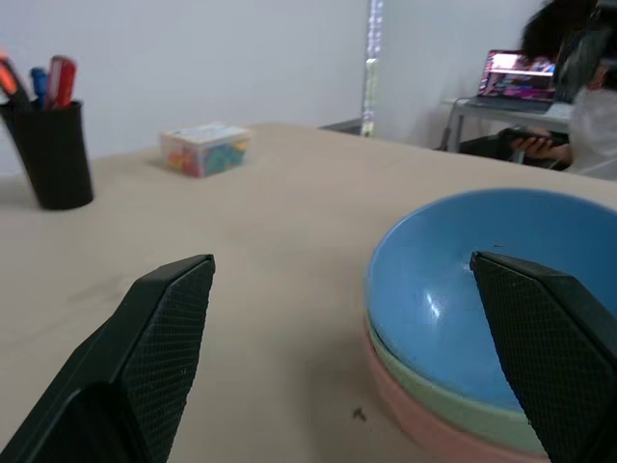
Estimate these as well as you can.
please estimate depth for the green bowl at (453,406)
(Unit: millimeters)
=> 134
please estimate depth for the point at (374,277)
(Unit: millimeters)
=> 190
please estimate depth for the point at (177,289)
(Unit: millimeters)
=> 77
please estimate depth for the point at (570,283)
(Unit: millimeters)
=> 74
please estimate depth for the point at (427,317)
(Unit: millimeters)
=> 220
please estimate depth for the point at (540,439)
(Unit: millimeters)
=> 72
